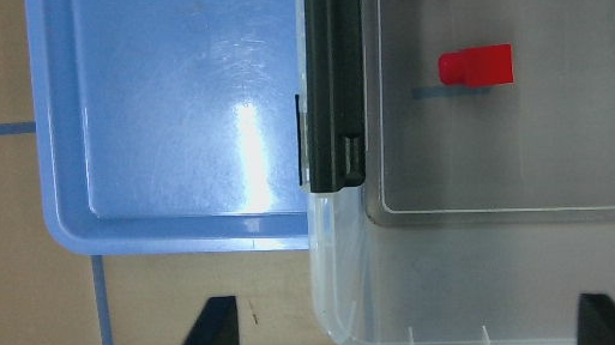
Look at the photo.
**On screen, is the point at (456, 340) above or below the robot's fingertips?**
below

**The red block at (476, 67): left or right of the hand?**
right

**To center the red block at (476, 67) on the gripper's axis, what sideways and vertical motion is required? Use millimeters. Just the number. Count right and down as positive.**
73, -54

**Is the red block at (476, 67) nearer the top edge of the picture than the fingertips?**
yes

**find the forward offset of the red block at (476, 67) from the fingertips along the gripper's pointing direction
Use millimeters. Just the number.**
288

